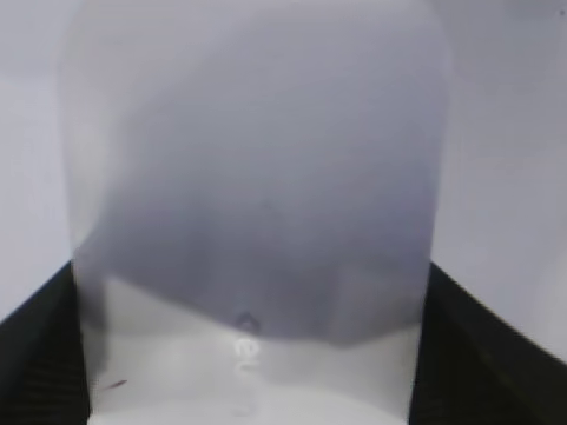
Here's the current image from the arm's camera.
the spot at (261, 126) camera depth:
9 centimeters
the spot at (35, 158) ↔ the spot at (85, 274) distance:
18 centimeters
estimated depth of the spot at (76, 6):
25 centimeters
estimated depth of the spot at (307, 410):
11 centimeters
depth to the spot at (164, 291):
10 centimeters
